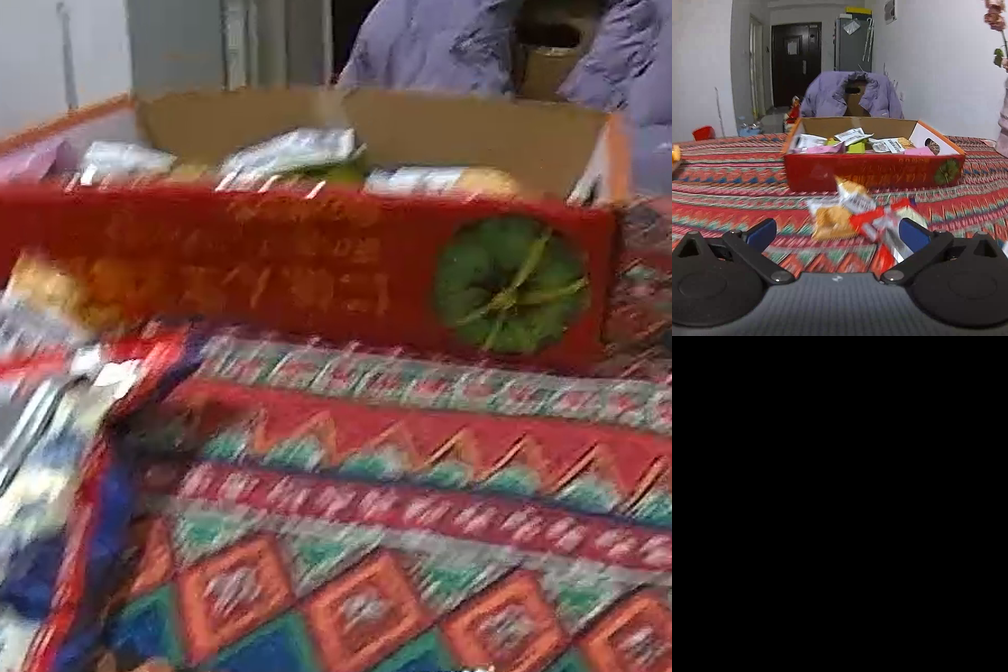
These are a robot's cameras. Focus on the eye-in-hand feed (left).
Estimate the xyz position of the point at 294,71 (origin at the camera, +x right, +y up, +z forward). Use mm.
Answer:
(-221, 1445, 4364)

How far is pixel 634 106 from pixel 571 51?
0.400 ft

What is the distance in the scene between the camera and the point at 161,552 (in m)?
0.228

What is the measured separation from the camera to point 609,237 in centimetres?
28.9

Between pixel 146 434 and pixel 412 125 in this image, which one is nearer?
pixel 146 434

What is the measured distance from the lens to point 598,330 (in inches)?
12.00

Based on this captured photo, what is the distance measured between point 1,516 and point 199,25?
3.326m

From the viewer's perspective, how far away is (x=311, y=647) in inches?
7.62

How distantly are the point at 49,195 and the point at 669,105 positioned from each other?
0.917m

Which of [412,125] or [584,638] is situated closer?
[584,638]

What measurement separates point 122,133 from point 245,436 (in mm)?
341

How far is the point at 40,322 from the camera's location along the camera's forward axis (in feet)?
1.013

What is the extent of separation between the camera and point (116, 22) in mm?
2661

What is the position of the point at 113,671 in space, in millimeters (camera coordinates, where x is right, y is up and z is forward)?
(-55, -80, 187)

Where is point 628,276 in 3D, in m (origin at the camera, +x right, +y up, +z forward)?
(0.148, 0.035, 0.413)

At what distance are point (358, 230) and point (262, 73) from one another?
3.886m

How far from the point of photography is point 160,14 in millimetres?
2880

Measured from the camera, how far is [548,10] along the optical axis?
3.606 feet

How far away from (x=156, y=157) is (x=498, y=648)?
38.7 cm

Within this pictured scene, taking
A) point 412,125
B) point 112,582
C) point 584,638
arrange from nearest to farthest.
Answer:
point 584,638 < point 112,582 < point 412,125

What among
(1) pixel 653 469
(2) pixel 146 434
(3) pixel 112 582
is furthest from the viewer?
(2) pixel 146 434

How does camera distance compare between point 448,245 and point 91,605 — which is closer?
point 91,605

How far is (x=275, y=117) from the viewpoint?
542 millimetres
